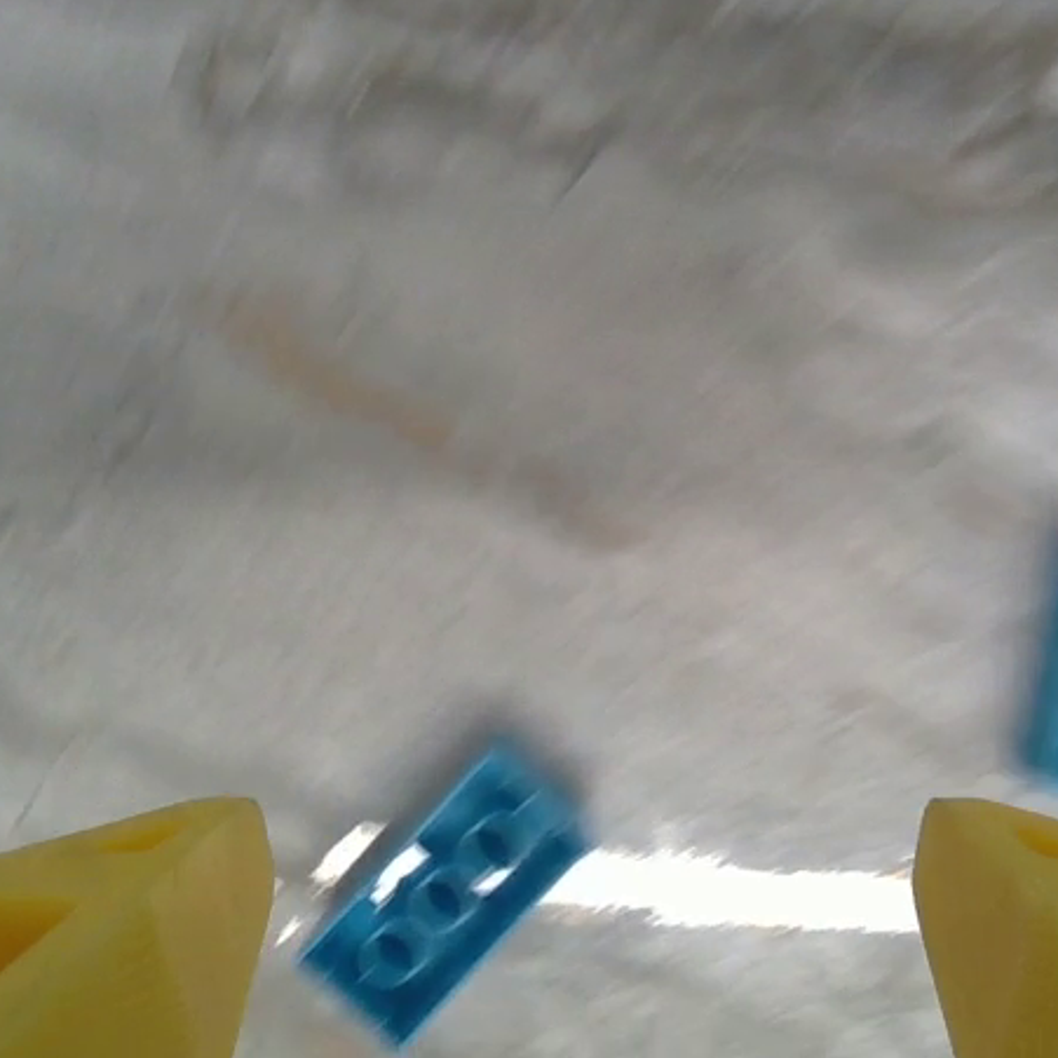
I'm about to grab the matt light-blue plastic brick at (498, 843). How wide is it? Answer in cm. Return JSON.

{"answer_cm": 3.1}

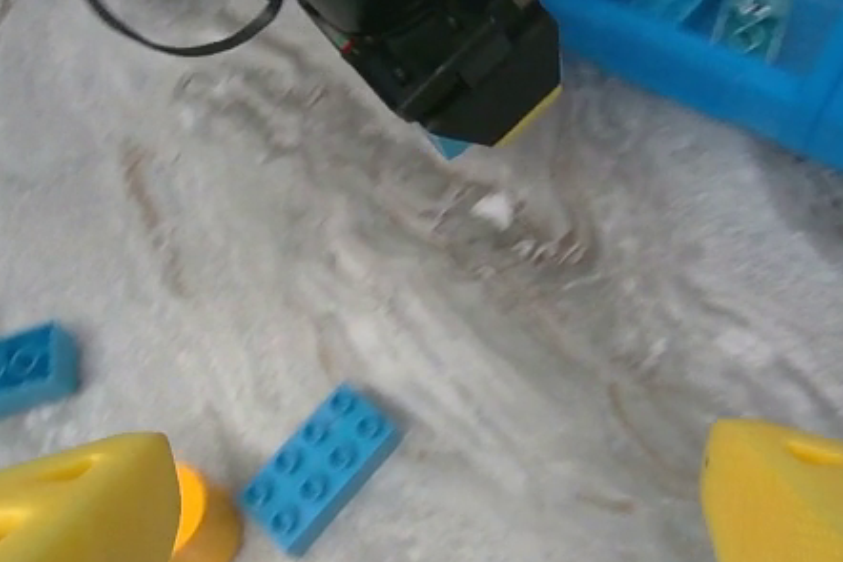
I'm about to grab the blue brick at (323, 465). How wide is it? Answer in cm. Return JSON.

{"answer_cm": 3.5}

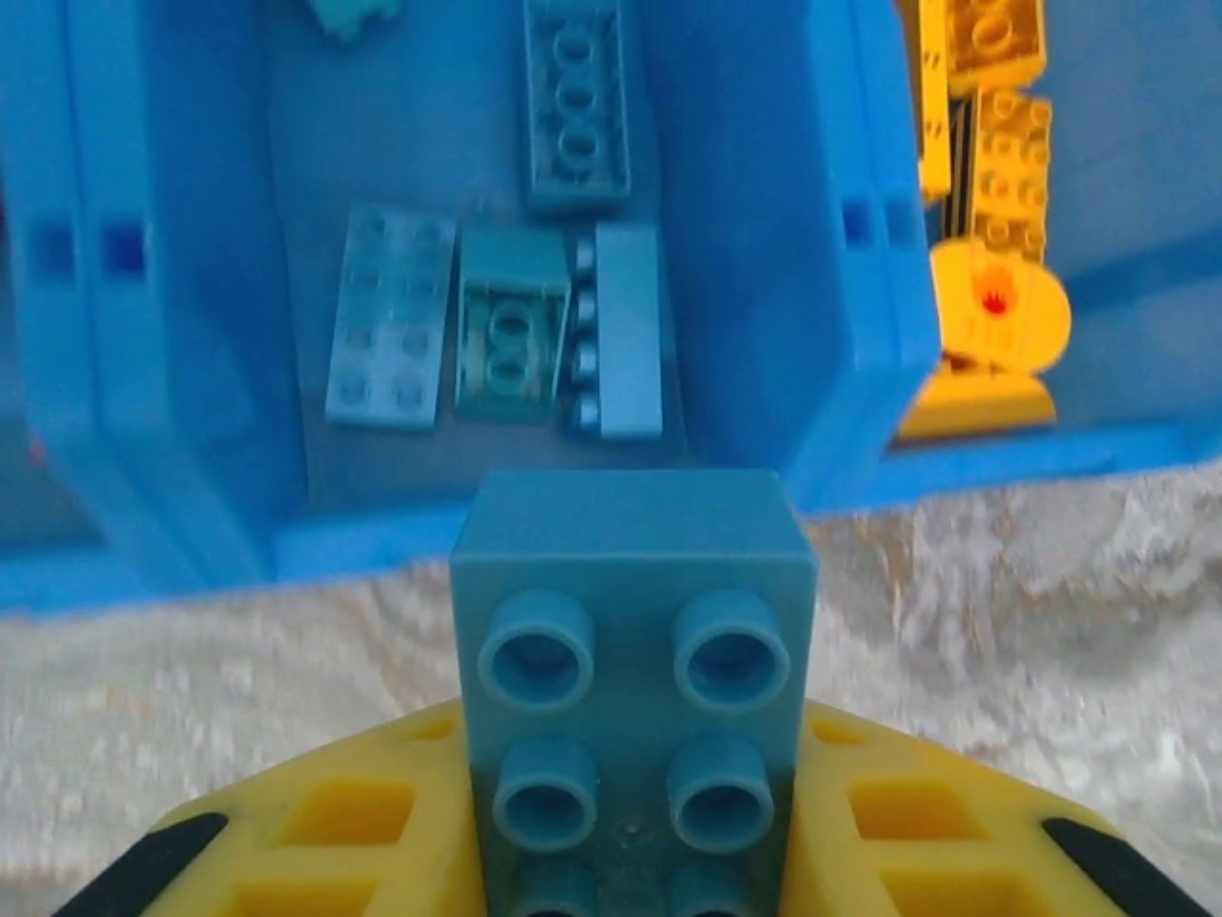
I'm about to grab the light blue brick at (516, 287). How wide is it? Answer in cm. Return JSON.

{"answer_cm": 3.2}

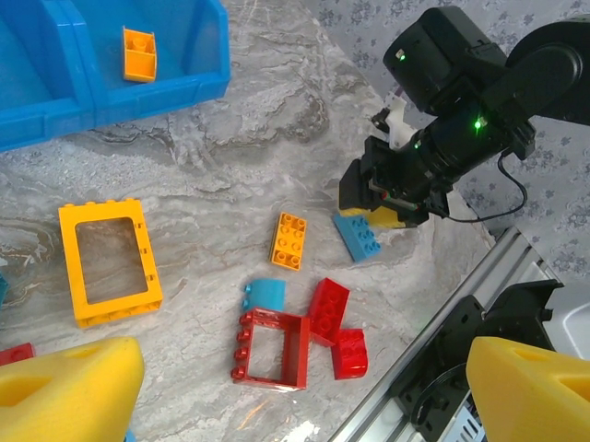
I'm about to grab the small red four-stud plastic brick at (348, 352). How wide is it? Answer in cm. Return JSON.

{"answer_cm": 3.6}

